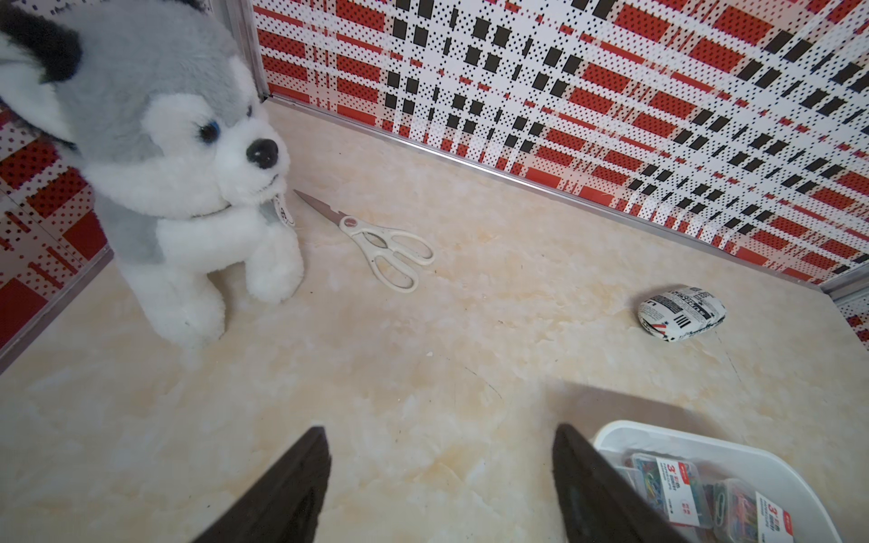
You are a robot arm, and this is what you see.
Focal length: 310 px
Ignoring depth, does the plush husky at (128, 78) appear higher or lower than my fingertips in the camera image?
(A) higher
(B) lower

(A) higher

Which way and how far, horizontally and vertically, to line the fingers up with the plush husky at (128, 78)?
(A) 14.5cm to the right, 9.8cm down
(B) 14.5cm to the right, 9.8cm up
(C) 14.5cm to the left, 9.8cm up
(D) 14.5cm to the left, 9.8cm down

(C) 14.5cm to the left, 9.8cm up

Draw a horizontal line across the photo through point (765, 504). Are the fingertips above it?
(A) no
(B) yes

(B) yes

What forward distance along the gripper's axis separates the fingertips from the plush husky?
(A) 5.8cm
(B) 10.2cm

(B) 10.2cm

